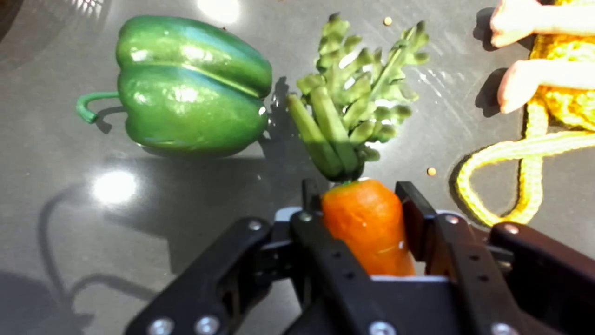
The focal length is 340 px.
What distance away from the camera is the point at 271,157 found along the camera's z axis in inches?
9.76

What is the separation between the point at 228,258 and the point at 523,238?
9.6 cm

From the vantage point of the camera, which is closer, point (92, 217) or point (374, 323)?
point (374, 323)

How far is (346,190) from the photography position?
149 millimetres

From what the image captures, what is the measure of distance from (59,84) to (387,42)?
0.236 meters

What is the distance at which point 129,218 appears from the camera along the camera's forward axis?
248mm

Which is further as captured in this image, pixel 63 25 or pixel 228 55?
pixel 63 25

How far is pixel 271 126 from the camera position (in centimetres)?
24.7

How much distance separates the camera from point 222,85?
18.0cm

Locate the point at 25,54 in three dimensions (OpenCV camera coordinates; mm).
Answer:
(-193, -80, 241)

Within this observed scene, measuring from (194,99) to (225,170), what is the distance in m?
0.084

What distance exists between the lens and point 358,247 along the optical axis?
0.138 metres

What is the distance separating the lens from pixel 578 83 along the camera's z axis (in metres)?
0.216

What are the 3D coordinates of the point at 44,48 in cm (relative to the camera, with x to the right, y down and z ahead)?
(-18.0, -8.5, 24.1)

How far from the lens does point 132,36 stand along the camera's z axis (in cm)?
17.0

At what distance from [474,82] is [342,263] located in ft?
0.692

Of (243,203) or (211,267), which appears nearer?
(211,267)

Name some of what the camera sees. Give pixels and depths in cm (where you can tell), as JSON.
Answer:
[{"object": "yellow rope", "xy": [500, 149]}, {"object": "orange carrot", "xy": [372, 237], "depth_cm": 13.7}, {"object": "green pepper", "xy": [192, 88], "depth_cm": 17.2}]
